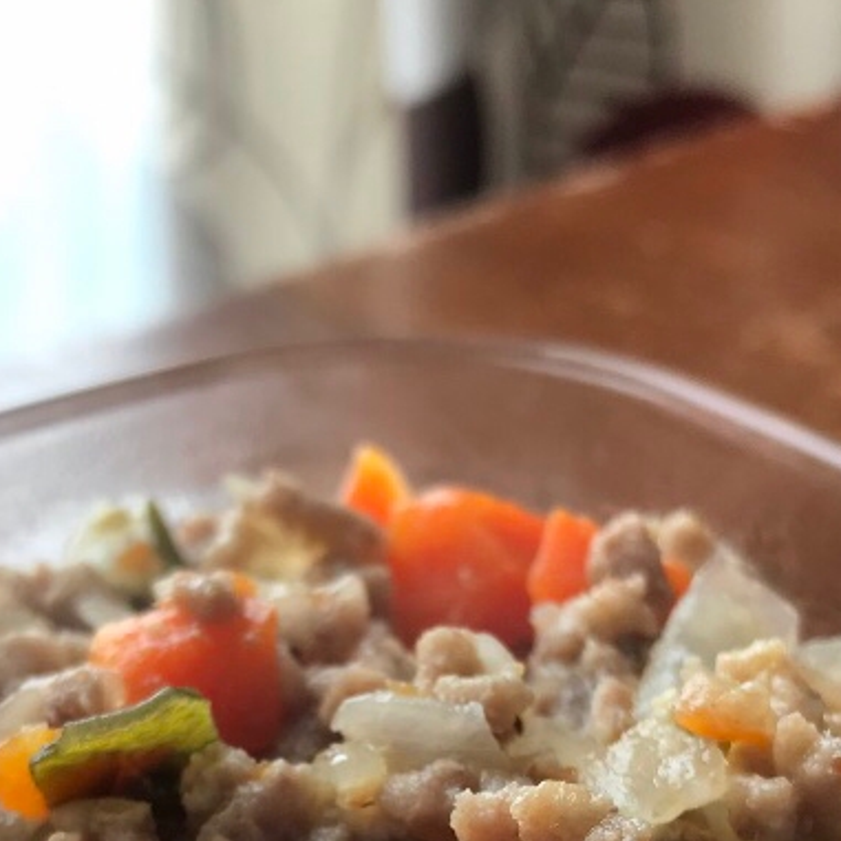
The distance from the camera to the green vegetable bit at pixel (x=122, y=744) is 0.236 m.
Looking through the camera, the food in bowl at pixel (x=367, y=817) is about 0.236 m away.
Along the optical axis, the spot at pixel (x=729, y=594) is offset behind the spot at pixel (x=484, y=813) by 0.042 m.
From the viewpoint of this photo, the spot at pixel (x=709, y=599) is 0.262 m away.
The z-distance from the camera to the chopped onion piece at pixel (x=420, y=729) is 0.239 m.
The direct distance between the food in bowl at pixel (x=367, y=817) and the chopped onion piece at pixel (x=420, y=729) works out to 0.009 m.
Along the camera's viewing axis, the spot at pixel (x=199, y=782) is 0.237 m out.
